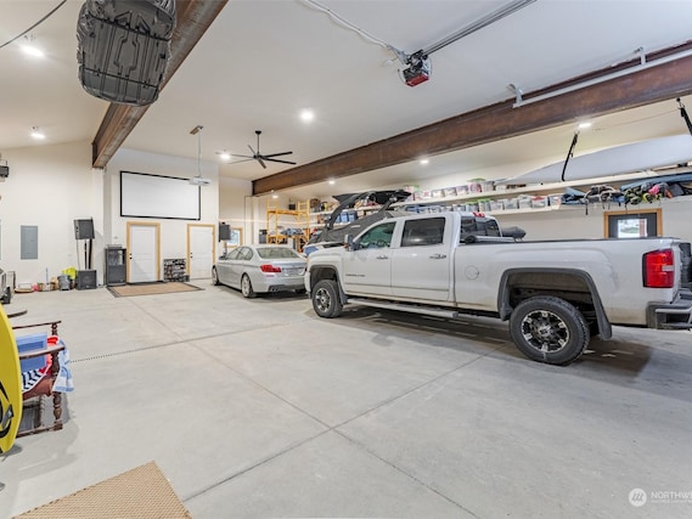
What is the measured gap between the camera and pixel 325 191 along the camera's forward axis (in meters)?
13.1

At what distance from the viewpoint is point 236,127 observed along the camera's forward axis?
747 cm

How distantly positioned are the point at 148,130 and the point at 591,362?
32.4ft

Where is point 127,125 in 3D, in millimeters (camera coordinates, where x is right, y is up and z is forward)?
(-4154, 2527, 5946)

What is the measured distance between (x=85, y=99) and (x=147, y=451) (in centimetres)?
731

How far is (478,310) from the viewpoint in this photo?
3.87 metres

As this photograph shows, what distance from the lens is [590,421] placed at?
7.53 ft

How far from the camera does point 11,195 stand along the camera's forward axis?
830 cm

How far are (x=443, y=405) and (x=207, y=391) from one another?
6.11ft

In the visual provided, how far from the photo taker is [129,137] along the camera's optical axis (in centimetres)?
871

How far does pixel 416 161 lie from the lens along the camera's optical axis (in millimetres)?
8175

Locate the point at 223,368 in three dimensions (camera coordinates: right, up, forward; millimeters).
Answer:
(-1198, -1061, 3094)

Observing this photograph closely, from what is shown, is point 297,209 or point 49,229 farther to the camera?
point 297,209

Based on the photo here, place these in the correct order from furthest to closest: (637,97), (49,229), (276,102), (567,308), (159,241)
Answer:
(159,241)
(49,229)
(276,102)
(637,97)
(567,308)

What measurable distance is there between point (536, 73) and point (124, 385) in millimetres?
6608

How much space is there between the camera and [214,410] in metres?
2.32

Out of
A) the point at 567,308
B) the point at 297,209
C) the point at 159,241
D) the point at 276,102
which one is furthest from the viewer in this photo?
the point at 297,209

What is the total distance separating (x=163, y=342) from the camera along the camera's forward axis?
3937mm

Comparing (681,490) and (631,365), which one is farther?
(631,365)

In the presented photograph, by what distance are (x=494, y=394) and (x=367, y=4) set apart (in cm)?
416

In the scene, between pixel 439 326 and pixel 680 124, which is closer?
pixel 439 326

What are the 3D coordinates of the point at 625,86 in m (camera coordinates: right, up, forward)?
(3.98, 2.47, 4.89)

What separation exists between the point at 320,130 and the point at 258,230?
290 inches
